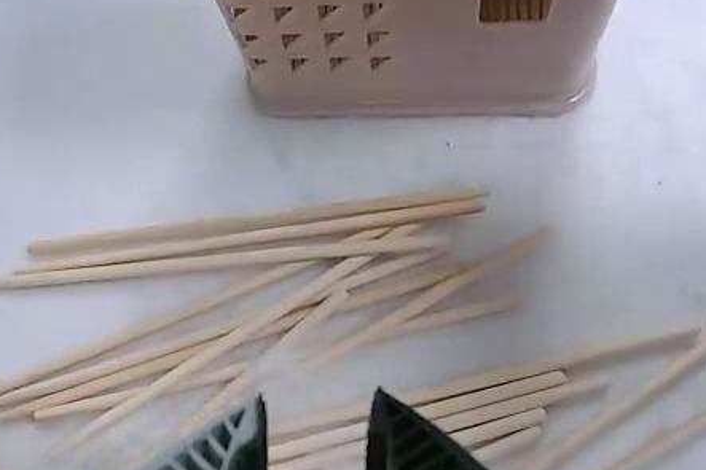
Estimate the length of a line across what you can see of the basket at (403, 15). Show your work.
True span: about 13.2 cm
Edge pixels: (220, 9), (612, 9)
Span in pixels = 612 - 220 = 392 px
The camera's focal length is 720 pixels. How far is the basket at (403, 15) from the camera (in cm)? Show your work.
Distance from the camera = focal length * true span / span in pixels = 720 * 13.2 / 392 = 24.2 cm
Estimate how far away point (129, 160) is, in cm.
32.4
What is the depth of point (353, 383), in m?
0.276
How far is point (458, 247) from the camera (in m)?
0.286
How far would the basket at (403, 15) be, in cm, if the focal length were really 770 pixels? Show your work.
Distance from the camera = focal length * true span / span in pixels = 770 * 13.2 / 392 = 25.9 cm
